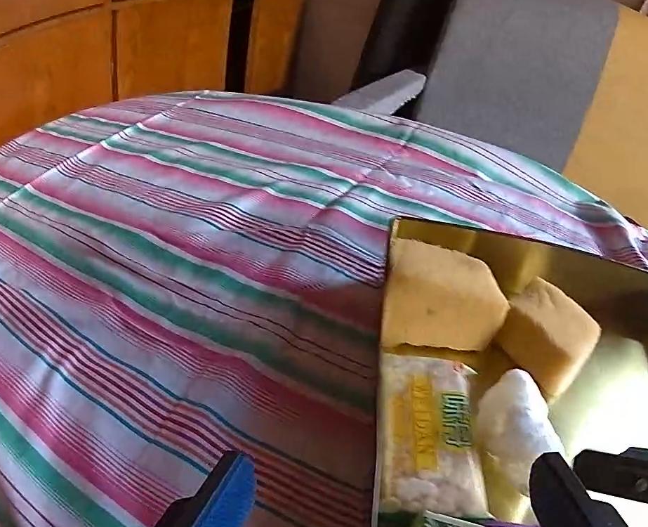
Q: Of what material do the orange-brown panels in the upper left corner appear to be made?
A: Varnished wood
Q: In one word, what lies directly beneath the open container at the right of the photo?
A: Cloth
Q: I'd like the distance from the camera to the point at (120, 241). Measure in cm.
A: 33.0 cm
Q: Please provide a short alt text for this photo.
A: An open box holding two tan blocks, a packaged item and a white object rests on a striped cloth.
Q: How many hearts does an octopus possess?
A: An octopus possesses three hearts.
